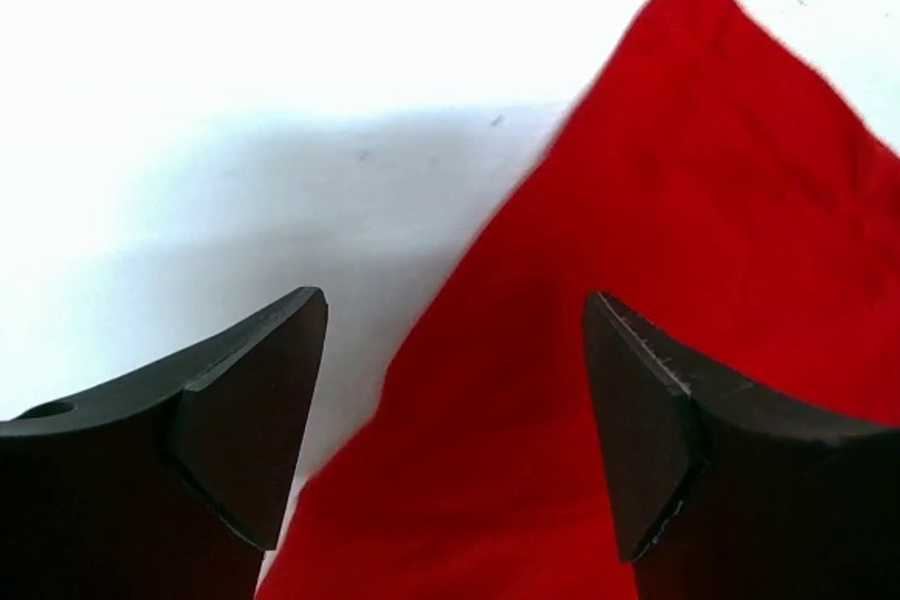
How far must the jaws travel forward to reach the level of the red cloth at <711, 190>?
Roughly 0.037 m.
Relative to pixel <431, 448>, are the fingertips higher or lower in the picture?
The fingertips are higher in the picture.
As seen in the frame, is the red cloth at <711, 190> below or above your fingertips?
The red cloth at <711, 190> appears above the fingertips in the frame.
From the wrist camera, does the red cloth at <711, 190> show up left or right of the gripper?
My answer: right.
